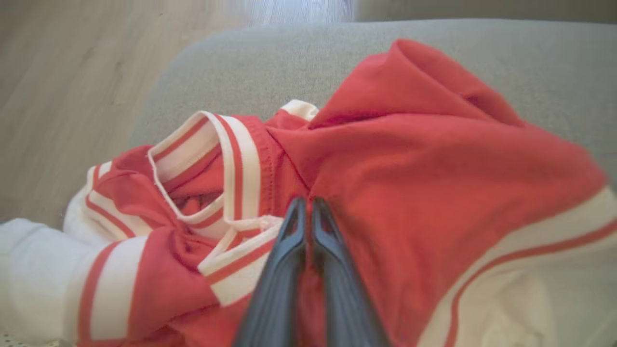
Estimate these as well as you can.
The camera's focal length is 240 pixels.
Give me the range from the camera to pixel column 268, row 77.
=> Maybe 7.7 in.
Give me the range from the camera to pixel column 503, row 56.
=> Maybe 6.6 in.
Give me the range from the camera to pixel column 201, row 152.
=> Maybe 5.0 in.
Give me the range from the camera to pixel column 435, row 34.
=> Maybe 7.6 in.
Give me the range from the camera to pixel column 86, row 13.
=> Maybe 35.9 in.
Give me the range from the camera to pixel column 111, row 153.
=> Maybe 26.0 in.
